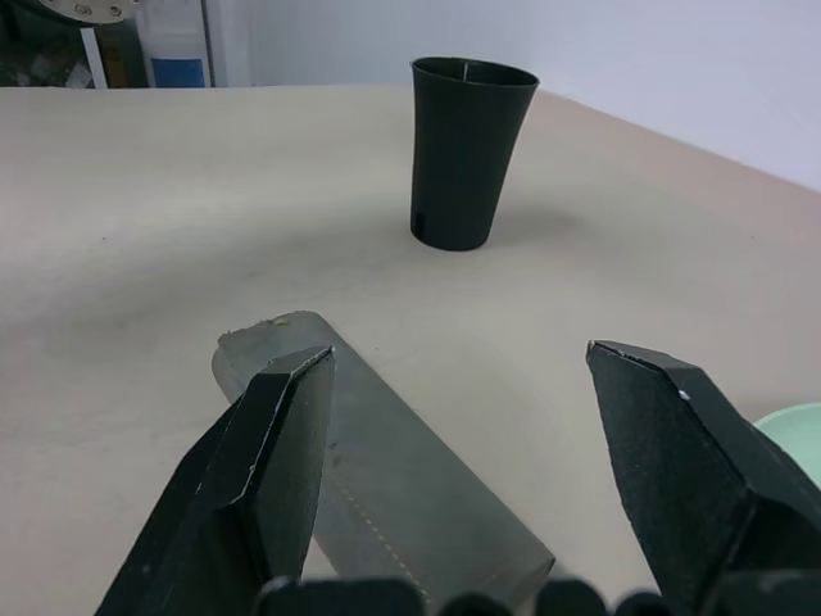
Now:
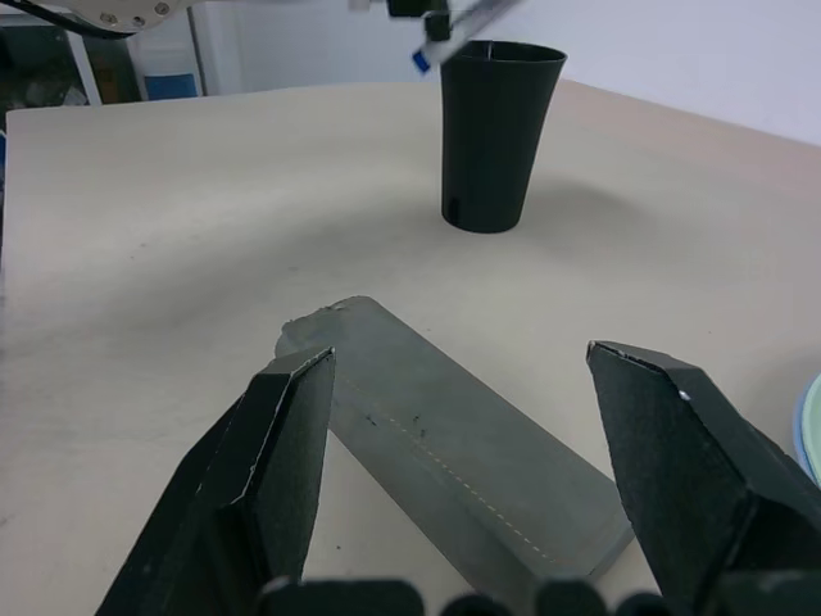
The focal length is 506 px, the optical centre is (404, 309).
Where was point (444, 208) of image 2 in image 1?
[412, 223]
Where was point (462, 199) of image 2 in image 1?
[428, 215]
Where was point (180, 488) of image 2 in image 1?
on the gripper
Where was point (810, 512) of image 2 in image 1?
on the gripper
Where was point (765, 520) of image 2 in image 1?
on the gripper
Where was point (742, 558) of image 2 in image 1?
on the gripper
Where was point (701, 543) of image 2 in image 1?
on the gripper
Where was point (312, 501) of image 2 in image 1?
on the gripper
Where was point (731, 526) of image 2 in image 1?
on the gripper
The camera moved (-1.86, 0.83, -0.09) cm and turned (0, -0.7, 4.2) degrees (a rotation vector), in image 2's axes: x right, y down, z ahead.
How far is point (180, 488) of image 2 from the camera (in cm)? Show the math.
Same point in image 1: it moves with the camera, so can't triangulate
Estimated depth ≈ 5.9 cm
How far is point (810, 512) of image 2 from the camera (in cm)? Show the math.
Same point in image 1: it moves with the camera, so can't triangulate
Estimated depth ≈ 5.3 cm
